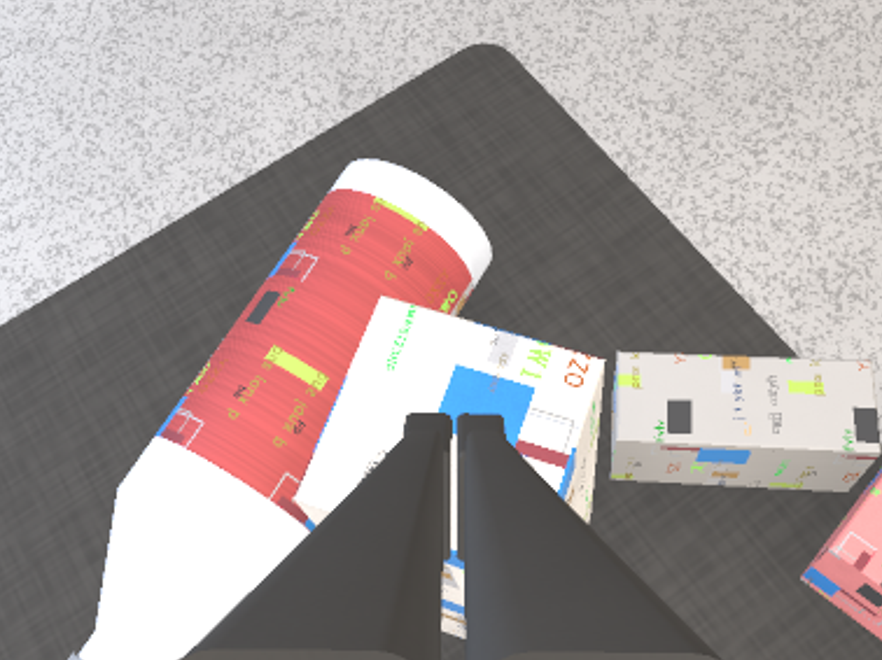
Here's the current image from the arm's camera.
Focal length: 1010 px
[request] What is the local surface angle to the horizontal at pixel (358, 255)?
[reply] 6°
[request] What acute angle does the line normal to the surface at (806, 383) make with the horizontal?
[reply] 90°
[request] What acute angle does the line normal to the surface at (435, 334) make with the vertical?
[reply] 0°
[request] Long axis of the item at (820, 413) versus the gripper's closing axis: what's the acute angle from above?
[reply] 5°
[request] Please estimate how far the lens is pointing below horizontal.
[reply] 64°
